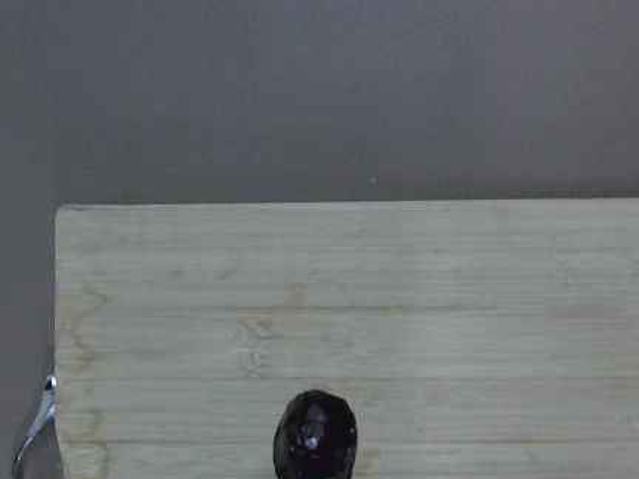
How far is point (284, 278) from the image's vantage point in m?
0.250

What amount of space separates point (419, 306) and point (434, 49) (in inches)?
3.98

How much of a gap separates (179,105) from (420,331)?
126mm

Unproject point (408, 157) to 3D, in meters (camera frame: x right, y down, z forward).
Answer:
(0.035, -0.032, 0.269)

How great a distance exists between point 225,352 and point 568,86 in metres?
0.167

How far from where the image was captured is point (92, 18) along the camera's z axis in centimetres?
26.4

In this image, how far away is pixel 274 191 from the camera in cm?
26.5

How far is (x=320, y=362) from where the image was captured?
0.249m

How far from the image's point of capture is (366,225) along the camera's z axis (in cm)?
25.3

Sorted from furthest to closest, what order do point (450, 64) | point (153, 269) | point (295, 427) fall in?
point (450, 64)
point (153, 269)
point (295, 427)

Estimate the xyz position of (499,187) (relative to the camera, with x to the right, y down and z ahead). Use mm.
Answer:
(69, -20, 270)

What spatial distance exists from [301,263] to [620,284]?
116 millimetres

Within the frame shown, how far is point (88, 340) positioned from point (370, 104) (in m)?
0.140

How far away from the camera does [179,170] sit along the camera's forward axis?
0.865ft

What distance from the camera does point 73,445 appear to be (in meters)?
0.242

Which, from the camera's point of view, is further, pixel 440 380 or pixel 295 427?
pixel 440 380

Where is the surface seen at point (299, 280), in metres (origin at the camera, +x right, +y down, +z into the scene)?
(-0.007, 0.015, 0.250)

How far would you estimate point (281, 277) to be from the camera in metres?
0.250

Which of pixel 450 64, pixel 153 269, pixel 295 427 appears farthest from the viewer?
pixel 450 64

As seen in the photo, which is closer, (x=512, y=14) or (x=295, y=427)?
(x=295, y=427)

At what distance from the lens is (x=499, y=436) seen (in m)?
0.252

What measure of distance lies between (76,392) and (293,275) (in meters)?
0.090

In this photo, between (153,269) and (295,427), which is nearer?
(295,427)
